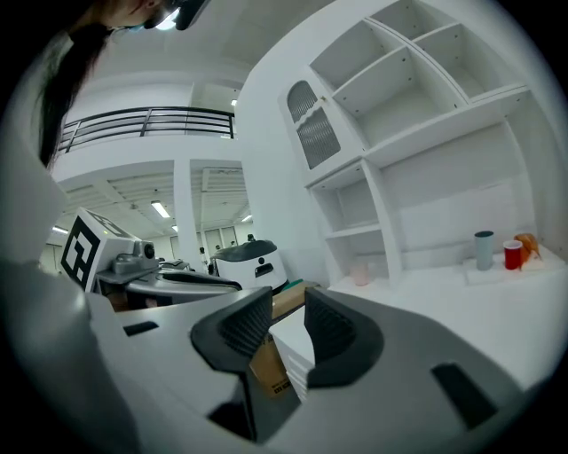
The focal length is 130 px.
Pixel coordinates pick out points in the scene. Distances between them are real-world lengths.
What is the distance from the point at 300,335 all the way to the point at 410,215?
2.165ft

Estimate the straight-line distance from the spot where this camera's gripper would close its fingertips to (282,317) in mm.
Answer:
764

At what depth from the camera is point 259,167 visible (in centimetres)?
149.7

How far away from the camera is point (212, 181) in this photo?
248.5cm

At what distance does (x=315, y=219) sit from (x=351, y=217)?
0.805 ft

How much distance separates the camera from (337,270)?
624 mm

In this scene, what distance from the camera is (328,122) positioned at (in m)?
0.461

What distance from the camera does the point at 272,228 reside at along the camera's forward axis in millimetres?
1447

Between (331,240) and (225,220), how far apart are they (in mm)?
4564

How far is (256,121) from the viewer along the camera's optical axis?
1435 mm

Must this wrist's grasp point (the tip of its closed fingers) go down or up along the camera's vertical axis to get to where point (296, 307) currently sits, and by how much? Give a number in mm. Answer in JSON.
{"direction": "down", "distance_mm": 458}

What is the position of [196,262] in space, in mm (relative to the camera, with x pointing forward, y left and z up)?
(1362, 1047, -438)

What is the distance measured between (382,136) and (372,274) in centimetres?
66.9

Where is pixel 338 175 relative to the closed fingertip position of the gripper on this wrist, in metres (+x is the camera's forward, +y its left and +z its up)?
(0.397, -0.217, 0.256)

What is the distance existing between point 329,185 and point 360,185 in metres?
0.179

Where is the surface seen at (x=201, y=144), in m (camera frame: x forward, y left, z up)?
(1.584, 1.245, 1.185)

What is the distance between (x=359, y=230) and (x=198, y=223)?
514.5 centimetres

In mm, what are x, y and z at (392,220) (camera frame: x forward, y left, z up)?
(465, -433, 20)

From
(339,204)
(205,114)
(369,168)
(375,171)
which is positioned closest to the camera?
(369,168)

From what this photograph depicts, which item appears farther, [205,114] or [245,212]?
[245,212]

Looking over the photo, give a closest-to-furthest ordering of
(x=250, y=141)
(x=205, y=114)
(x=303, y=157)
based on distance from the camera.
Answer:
(x=303, y=157) < (x=250, y=141) < (x=205, y=114)

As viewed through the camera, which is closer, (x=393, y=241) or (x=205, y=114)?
(x=393, y=241)

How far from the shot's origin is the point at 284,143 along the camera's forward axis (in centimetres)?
108.6

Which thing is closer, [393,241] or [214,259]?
[393,241]

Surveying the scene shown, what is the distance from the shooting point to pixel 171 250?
164.46 inches

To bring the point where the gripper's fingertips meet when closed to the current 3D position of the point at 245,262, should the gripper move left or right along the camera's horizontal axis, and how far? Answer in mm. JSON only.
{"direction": "left", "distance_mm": 294}

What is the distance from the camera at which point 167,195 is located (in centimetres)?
240.8
